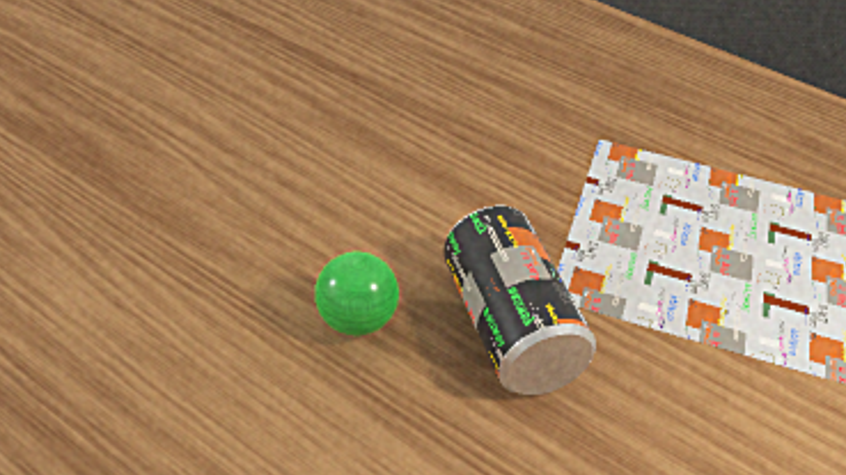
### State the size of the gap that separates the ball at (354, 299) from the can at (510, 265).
Approximately 42 mm.

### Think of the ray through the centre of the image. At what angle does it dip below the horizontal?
Approximately 42°.

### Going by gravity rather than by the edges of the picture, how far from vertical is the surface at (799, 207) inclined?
Approximately 90°.

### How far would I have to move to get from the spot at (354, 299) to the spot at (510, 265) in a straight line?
Approximately 104 mm.

